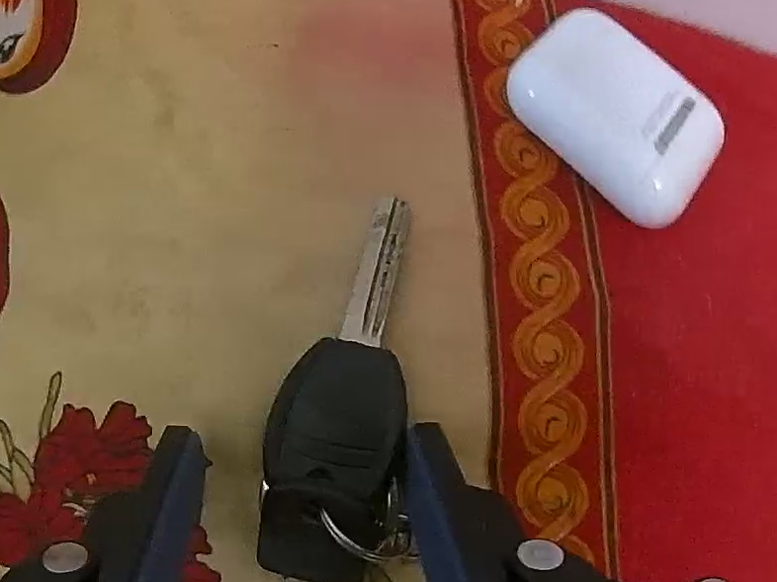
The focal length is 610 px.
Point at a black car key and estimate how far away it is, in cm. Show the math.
Location: (338, 423)
Edges: (283, 382), (406, 397)
Span in the image = sqrt((406 - 283)^2 + (397 - 382)^2) = 124 px
Actual span: about 2.4 cm
Distance = focal length * actual span / span in the image = 610 * 2.4 / 124 = 11.8 cm
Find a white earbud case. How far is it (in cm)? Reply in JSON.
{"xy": [615, 117], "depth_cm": 12.1}
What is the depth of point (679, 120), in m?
0.119
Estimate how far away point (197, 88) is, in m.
0.149
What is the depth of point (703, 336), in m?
0.126
